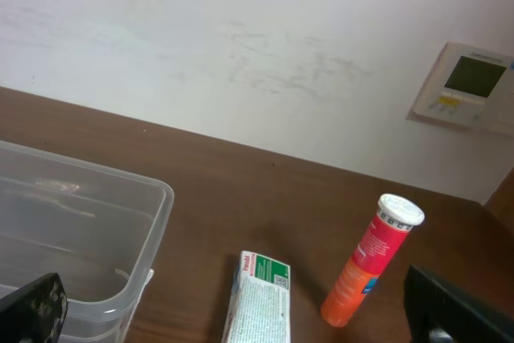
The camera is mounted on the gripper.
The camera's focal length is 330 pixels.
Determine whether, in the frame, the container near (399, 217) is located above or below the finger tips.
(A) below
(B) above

B

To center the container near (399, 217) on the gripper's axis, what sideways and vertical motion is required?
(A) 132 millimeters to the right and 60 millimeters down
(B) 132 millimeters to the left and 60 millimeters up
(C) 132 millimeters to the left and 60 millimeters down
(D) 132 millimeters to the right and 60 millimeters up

A

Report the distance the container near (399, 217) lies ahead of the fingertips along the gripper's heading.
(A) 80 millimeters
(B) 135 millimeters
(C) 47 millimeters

B

